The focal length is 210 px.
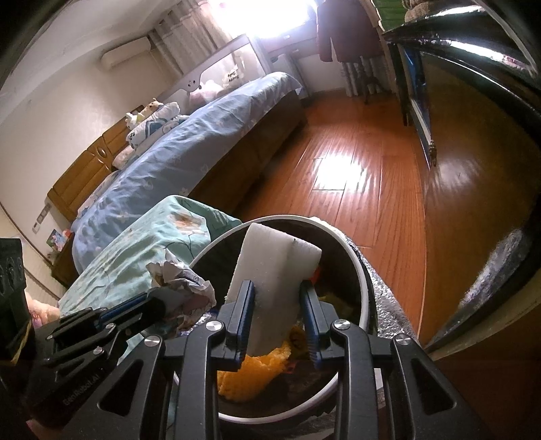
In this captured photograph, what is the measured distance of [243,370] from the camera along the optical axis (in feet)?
0.484

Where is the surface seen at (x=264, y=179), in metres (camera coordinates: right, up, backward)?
(-0.062, 0.317, -1.223)

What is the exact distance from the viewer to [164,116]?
143.3 centimetres

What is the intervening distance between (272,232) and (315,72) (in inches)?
97.61

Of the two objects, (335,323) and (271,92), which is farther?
(271,92)

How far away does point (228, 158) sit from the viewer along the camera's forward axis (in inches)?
37.22

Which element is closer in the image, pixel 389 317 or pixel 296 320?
pixel 296 320

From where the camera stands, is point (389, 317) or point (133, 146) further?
point (133, 146)

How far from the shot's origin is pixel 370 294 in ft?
0.429

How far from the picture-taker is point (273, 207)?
1024 millimetres

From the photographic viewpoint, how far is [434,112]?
0.230 m

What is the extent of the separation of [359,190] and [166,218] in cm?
80.2

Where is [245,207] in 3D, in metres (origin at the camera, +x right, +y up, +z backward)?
(-0.152, 0.131, -1.104)

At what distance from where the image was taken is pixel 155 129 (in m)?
1.432

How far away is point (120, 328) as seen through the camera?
0.318 ft

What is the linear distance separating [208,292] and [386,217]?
2.474 feet

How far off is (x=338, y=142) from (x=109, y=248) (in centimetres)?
129.9
